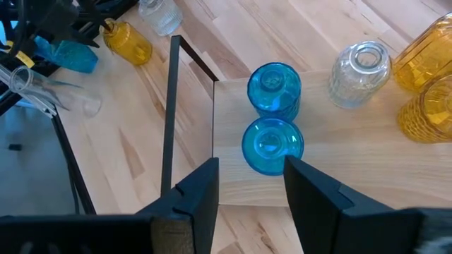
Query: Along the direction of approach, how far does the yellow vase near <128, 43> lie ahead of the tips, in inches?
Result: ~13.8 inches
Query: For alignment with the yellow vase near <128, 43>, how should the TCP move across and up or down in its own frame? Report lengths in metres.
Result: left: 0.200 metres, up: 0.053 metres
